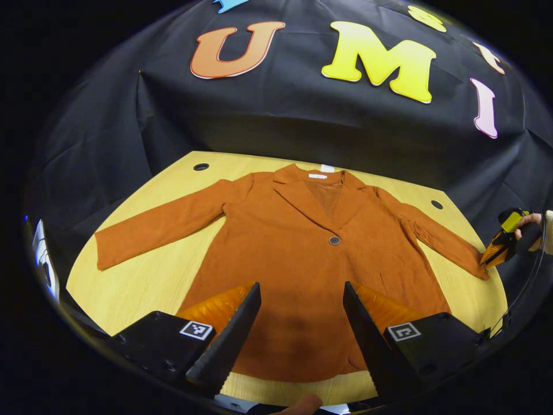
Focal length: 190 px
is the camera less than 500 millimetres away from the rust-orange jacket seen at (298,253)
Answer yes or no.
Yes
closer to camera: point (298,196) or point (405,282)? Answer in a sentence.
That would be point (405,282).
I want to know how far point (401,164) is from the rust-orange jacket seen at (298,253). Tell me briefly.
approx 537 millimetres
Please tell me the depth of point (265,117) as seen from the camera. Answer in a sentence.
The depth is 529 millimetres.
